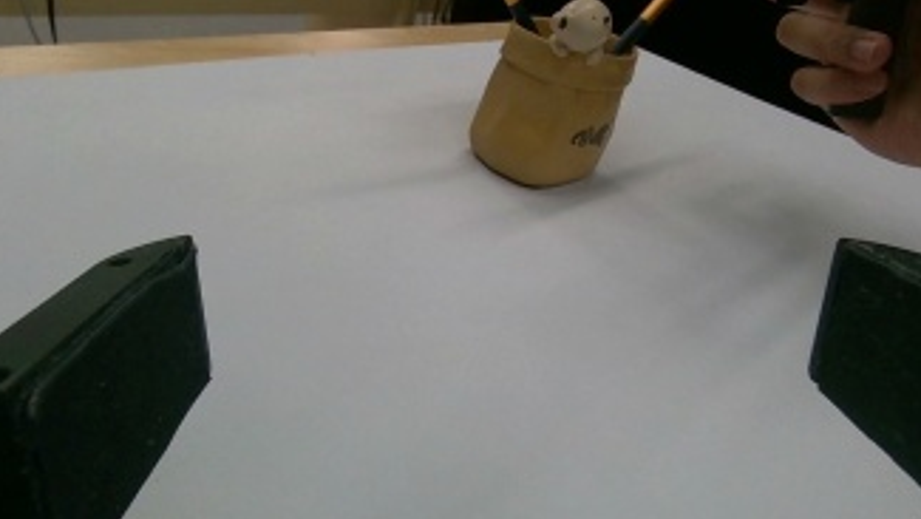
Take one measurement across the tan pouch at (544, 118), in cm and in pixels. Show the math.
Real size ≈ 7.1 cm
Edge pixels: (521, 183), (568, 55)
Apparent size = √((568 - 521)² + (183 - 55)²) = 136 px
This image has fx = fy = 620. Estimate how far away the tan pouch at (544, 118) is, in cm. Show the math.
Depth = focal length · real size / apparent size = 620 · 7.1 / 136 = 32.4 cm
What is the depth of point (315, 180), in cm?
30.6
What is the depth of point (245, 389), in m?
0.19
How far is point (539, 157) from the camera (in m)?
0.33
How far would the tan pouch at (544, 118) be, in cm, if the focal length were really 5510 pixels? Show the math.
Depth = focal length · real size / apparent size = 5510 · 7.1 / 136 = 287.7 cm
